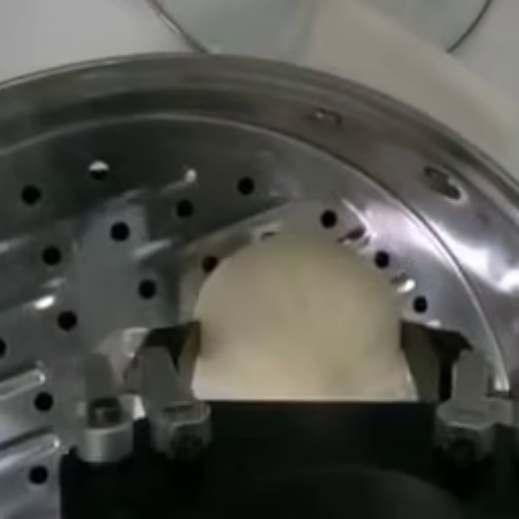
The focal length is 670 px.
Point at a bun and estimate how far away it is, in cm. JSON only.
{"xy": [301, 327], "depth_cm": 23.1}
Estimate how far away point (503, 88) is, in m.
0.45
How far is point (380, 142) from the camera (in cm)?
24.9
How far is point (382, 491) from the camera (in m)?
0.13
